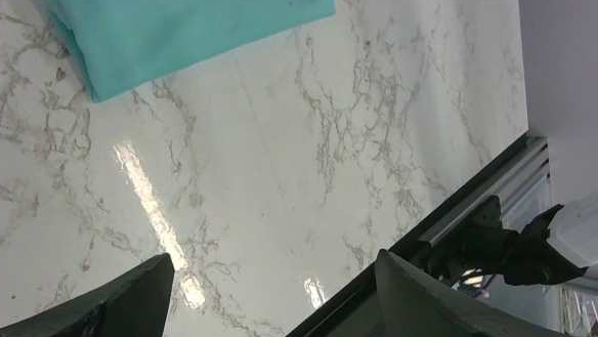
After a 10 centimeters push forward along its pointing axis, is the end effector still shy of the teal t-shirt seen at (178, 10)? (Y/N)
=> Y.
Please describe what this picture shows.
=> The picture shows a teal piece of fabric lying on a pale, veined surface, with black gripper fingers at the bottom edge and black and white mechanical parts at the right.
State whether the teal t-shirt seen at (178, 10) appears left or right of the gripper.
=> left
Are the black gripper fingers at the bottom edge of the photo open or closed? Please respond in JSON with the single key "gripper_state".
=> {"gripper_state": "open"}
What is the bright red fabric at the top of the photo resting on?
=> The fabric is teal rather than red, and it rests on a white surface with grey veining.
